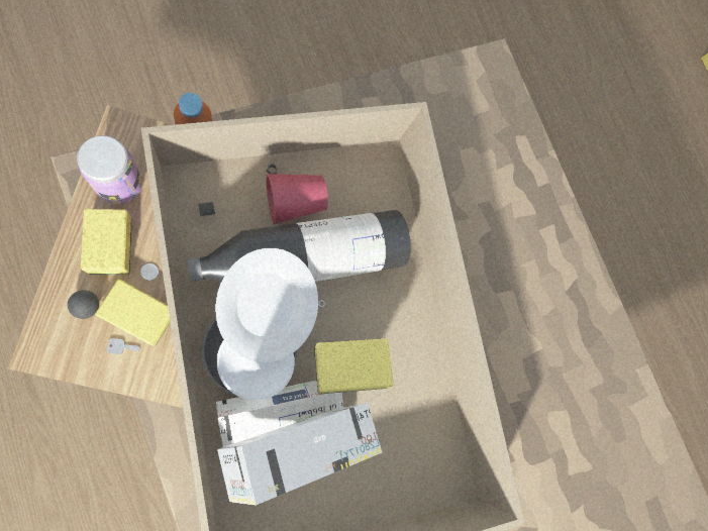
Give me the range from the camera to the ball @ (83,304). Answer: 70.1 centimeters
Camera-wise, the sponge @ (352,365) or the spot at pixel (671,131), which is closer? Answer: the sponge @ (352,365)
Please estimate how far the ball @ (83,304) lies from the spot at pixel (102,29). Answer: 105.7 centimeters
What depth would a depth sensor at the camera report for the spot at pixel (192,134)? Answer: 71.2 centimeters
Which one is deeper in the image, the spot at pixel (178,223) or the spot at pixel (102,29)? Answer: the spot at pixel (102,29)
Say the depth of the spot at pixel (545,7). Answer: 177.3 centimeters
